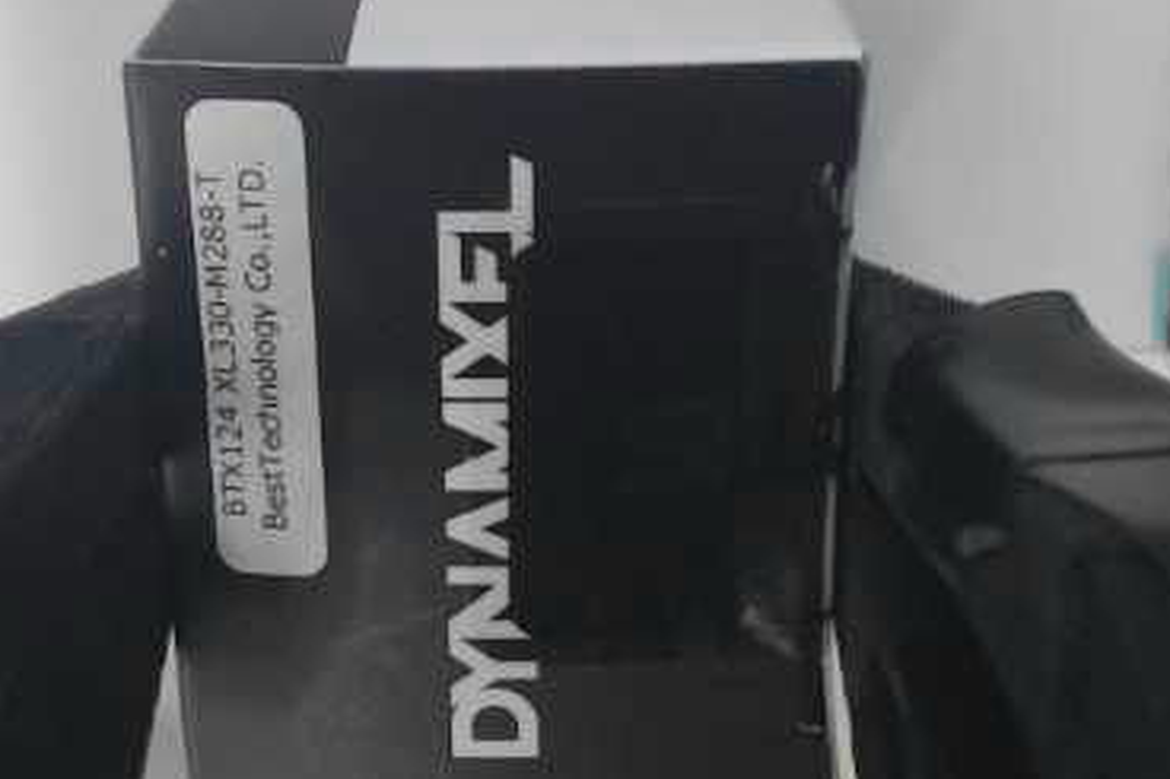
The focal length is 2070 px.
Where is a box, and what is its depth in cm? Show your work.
Pixel: (497, 157)
Opposite edges: (154, 354), (837, 354)
Apparent span = 837 - 154 = 683 px
Actual span ≈ 4.5 cm
Distance from the camera = focal length × actual span / apparent span = 2070 × 4.5 / 683 = 13.6 cm
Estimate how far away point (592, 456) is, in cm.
13.8
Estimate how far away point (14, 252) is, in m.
0.21
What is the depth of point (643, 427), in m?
0.14
